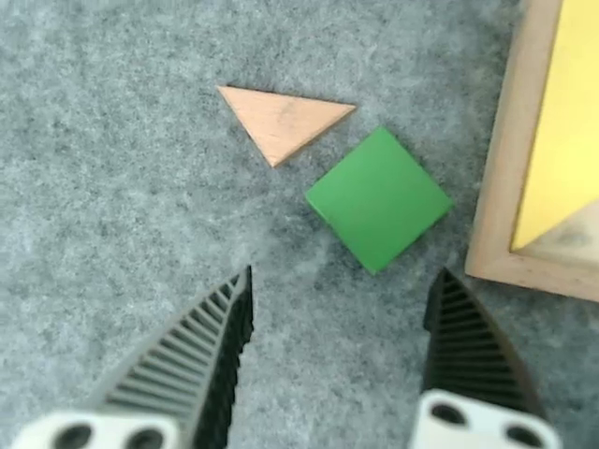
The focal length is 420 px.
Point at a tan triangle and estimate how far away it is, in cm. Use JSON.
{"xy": [283, 121], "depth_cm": 14.8}
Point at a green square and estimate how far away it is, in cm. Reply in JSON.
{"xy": [379, 198], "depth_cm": 14.2}
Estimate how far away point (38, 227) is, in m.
0.17
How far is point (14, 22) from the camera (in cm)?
16.8
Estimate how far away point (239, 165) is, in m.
0.16
